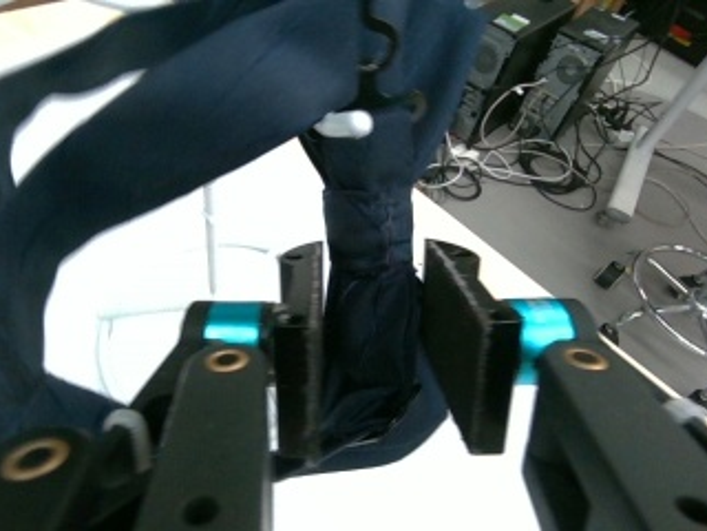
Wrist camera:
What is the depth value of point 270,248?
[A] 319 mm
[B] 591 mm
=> A
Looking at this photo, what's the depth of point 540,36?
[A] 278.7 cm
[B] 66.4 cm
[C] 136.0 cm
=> C
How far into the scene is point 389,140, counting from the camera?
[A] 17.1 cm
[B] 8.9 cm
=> B
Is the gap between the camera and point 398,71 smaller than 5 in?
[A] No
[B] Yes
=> B
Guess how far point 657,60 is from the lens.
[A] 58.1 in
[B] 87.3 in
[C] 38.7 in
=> B
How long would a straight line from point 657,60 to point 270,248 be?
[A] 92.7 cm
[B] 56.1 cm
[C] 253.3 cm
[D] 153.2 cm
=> C
